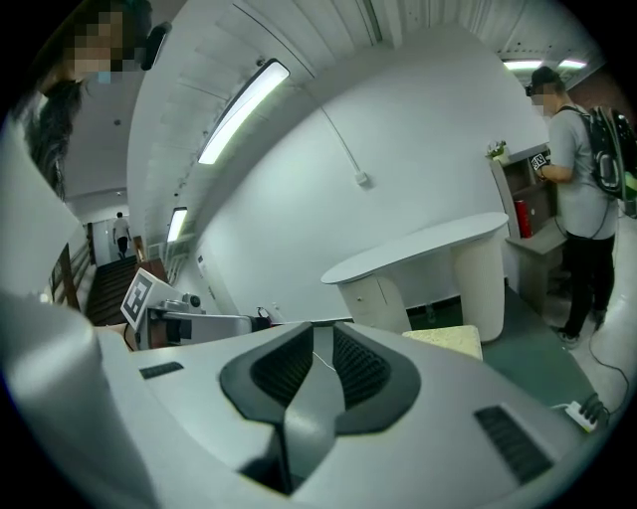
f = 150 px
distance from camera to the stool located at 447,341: 46 cm.
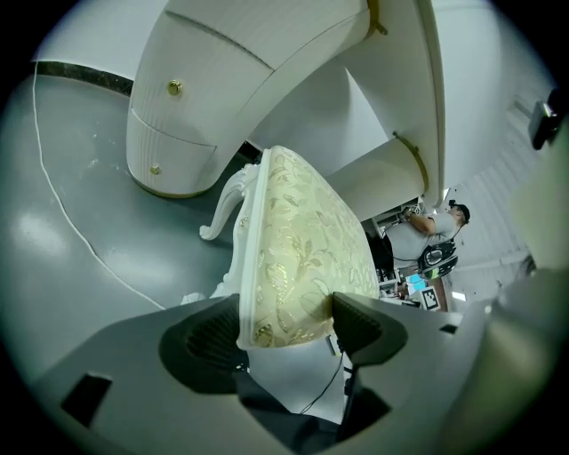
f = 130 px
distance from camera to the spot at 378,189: 56 cm.
